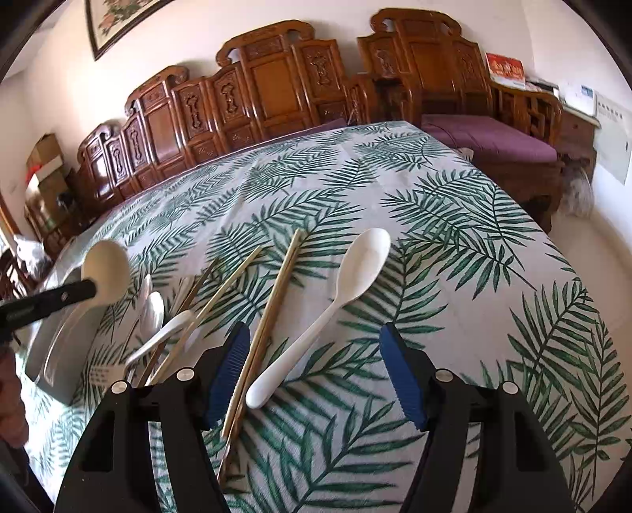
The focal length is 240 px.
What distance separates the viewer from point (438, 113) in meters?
0.924

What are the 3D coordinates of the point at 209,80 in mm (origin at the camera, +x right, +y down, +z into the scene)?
(-554, -986, 918)

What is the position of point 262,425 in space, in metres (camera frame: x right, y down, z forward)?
(-0.031, 0.094, 0.119)

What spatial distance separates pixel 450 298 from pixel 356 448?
115 millimetres

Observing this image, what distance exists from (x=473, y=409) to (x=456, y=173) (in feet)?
1.005

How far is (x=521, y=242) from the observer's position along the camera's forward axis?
0.537ft

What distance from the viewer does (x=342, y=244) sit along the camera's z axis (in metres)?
0.217

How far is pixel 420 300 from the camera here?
0.513 ft

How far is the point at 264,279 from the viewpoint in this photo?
20.7cm

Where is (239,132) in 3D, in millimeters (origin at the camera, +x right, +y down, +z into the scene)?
(-383, -687, 1074)

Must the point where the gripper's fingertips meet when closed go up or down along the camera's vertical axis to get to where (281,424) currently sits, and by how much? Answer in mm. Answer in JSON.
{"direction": "down", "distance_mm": 55}

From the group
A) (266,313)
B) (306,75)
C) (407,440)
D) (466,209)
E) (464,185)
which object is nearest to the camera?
(407,440)

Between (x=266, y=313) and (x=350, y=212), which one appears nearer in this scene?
(x=266, y=313)

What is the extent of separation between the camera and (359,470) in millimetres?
90

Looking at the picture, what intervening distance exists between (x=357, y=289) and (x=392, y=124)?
1.635 feet

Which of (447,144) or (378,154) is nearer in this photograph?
(378,154)

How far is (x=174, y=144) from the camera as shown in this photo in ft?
3.613

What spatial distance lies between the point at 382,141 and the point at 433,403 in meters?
0.448

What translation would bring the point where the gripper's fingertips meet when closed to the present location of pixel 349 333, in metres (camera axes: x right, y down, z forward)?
(0.021, 0.007, 0.024)

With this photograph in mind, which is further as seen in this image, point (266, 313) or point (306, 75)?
point (306, 75)

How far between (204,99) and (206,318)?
4.320 ft

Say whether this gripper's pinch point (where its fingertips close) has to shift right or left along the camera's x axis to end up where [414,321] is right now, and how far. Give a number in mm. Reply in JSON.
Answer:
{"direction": "right", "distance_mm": 64}

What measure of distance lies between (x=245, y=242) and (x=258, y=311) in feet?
0.321

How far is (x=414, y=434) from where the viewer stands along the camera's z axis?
97 mm

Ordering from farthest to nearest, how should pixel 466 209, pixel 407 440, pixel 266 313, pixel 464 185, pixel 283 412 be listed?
pixel 464 185 → pixel 466 209 → pixel 266 313 → pixel 283 412 → pixel 407 440

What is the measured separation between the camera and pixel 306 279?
0.196 meters

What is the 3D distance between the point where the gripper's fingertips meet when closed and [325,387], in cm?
3.5
